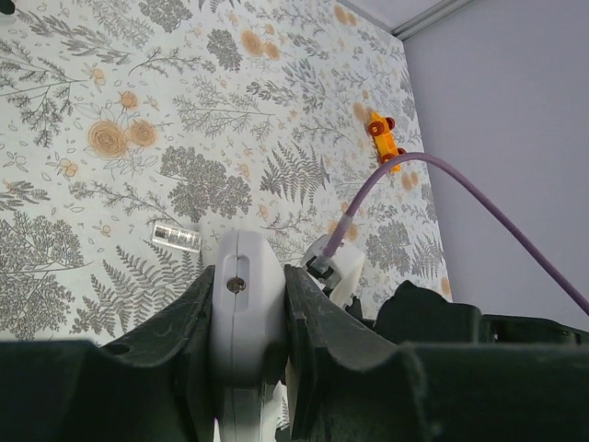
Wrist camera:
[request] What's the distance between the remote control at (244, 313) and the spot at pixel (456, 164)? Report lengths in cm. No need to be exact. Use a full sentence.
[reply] The real-world distance between the remote control at (244, 313) and the spot at pixel (456, 164) is approximately 89 cm.
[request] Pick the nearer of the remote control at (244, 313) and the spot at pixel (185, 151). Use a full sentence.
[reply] From the camera's viewpoint, the closer of the remote control at (244, 313) and the spot at pixel (185, 151) is the remote control at (244, 313).
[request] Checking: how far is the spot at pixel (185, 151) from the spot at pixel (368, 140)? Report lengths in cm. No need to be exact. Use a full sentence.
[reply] From the spot at pixel (185, 151) to the spot at pixel (368, 140) it is 41 cm.
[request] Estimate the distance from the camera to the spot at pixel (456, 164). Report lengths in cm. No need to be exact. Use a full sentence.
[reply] From the lens, the spot at pixel (456, 164) is about 90 cm away.
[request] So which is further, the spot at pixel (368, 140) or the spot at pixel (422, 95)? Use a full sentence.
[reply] Of the spot at pixel (368, 140) and the spot at pixel (422, 95), the camera is farther from the spot at pixel (422, 95).
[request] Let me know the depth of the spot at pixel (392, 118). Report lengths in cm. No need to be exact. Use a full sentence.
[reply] The distance between the camera and the spot at pixel (392, 118) comes out to 78 cm.
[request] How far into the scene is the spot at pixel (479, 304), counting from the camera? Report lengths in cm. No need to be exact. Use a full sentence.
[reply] The z-distance from the camera to the spot at pixel (479, 304) is 86 cm.
